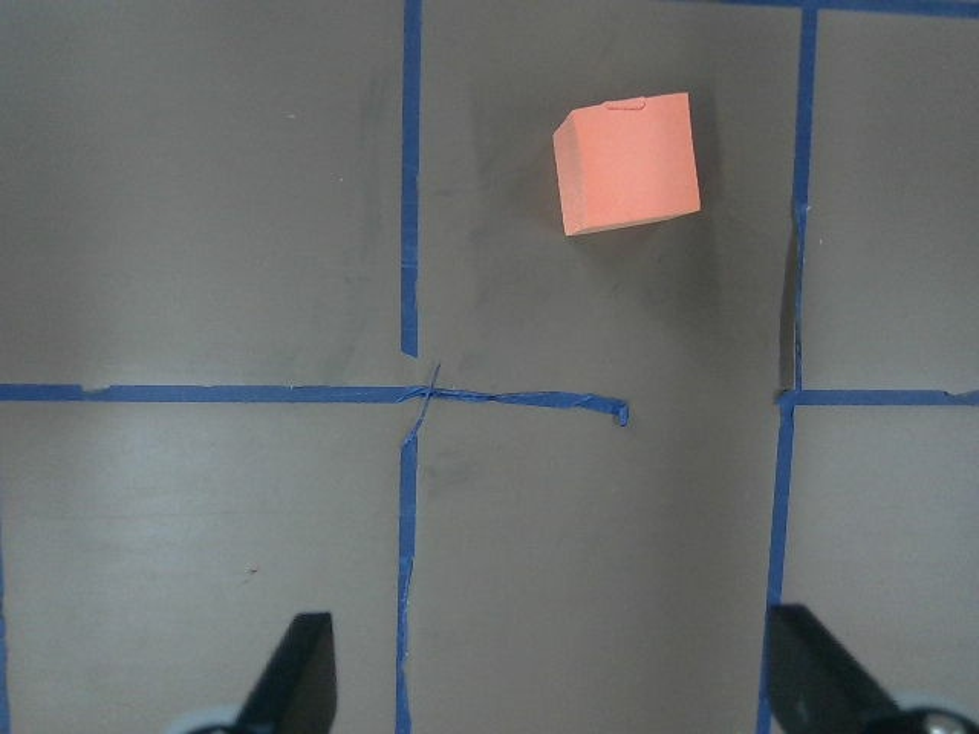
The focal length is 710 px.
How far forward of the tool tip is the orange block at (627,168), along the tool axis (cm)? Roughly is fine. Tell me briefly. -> About 23 cm along the axis.
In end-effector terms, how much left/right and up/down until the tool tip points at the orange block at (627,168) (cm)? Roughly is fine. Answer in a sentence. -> Adjust 6 cm right and 14 cm up.
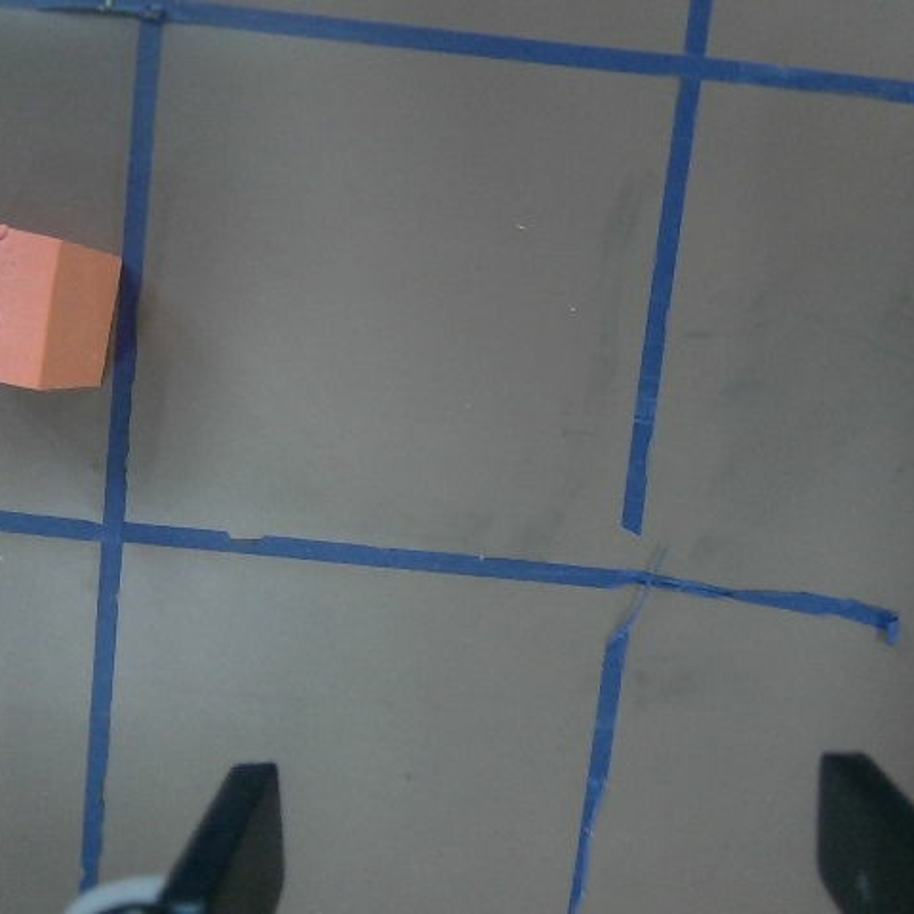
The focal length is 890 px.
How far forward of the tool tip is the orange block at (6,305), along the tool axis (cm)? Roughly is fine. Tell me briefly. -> About 20 cm along the axis.
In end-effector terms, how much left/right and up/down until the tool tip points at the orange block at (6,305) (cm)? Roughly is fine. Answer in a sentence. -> Adjust 20 cm left and 10 cm up.
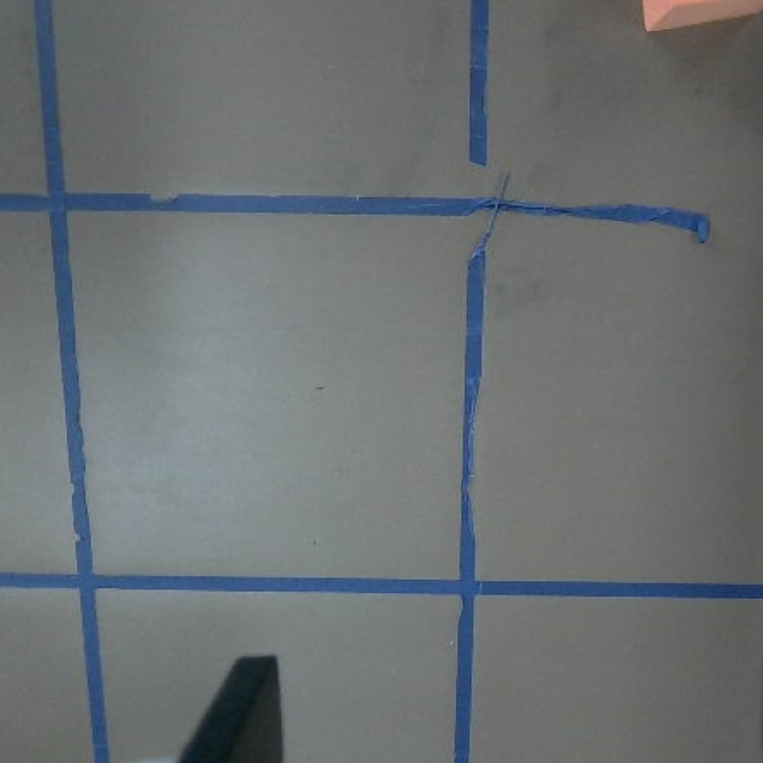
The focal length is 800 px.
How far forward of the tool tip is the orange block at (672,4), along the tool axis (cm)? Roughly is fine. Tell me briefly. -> About 26 cm along the axis.
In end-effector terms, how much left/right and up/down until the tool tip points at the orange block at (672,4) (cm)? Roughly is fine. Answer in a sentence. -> Adjust 9 cm right and 22 cm up.
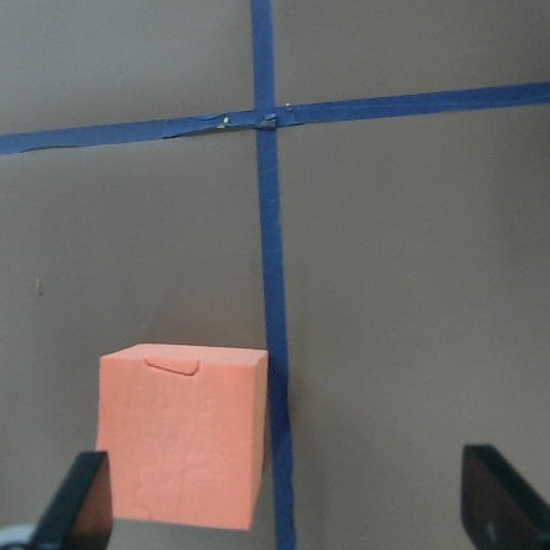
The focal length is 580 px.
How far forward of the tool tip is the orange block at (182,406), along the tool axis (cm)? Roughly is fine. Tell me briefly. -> About 5 cm along the axis.
